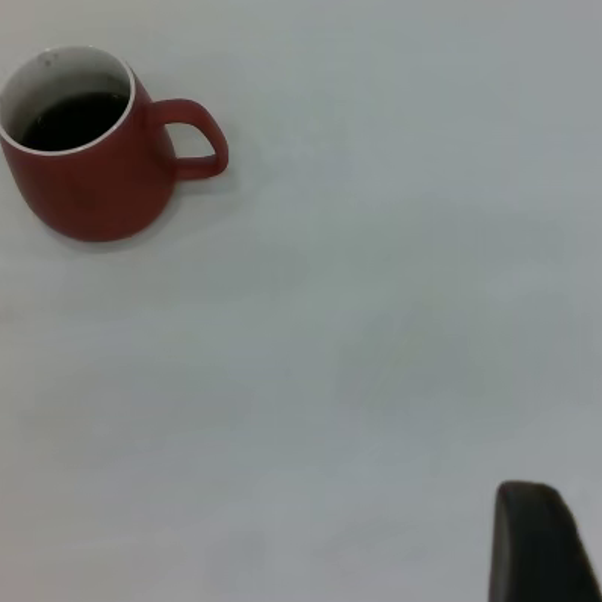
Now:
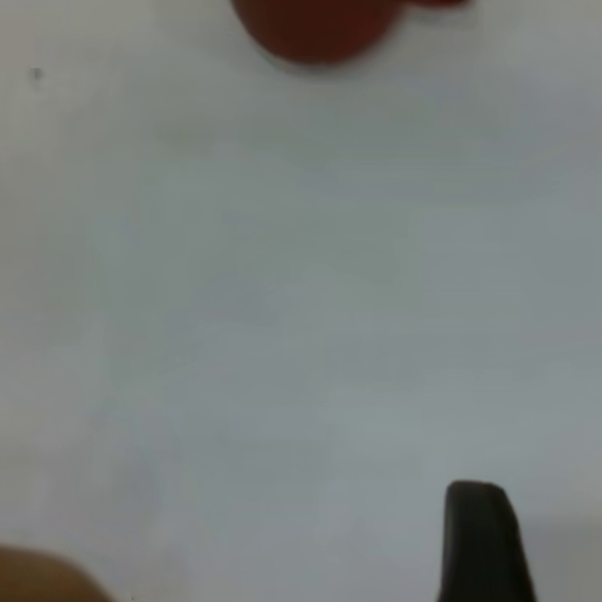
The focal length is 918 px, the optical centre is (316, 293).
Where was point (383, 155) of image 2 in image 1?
[182, 298]
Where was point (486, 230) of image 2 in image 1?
[281, 337]
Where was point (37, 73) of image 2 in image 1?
out of view
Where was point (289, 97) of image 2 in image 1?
[92, 271]
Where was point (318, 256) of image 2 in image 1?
[141, 391]
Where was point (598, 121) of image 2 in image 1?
[349, 238]
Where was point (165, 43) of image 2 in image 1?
out of view
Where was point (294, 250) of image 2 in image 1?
[118, 391]
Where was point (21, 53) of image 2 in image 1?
out of view
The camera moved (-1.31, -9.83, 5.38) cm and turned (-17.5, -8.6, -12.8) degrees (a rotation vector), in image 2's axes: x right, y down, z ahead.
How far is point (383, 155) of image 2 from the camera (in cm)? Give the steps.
Same point in image 1: (182, 298)
Lens distortion: small
Without the rotation = (182, 298) rotated by (17.5, 8.6, 12.8) degrees = (352, -4)
Shift in y = -4 − 155 = -159 px
Pixels from centre = -4 − 293 = -297 px
Depth = (focal length × move down − pixels from centre × move ahead) ÷ shift = (918 × (-9.83) − (-297) × 5.38) ÷ (-159) = (-9023.94 − (-1597.86)) ÷ (-159) = -7426.08 ÷ (-159) = 46.7 cm
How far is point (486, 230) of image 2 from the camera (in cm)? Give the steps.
Same point in image 1: (281, 337)
Lens distortion: small
Without the rotation = (281, 337) rotated by (17.5, 8.6, 12.8) degrees = (443, 59)
Shift in y = 59 − 230 = -171 px
Pixels from centre = 59 − 293 = -234 px
Depth = (focal length × move down − pixels from centre × move ahead) ÷ shift = (918 × (-9.83) − (-234) × 5.38) ÷ (-171) = (-9023.94 − (-1258.92)) ÷ (-171) = -7765.02 ÷ (-171) = 45.4 cm
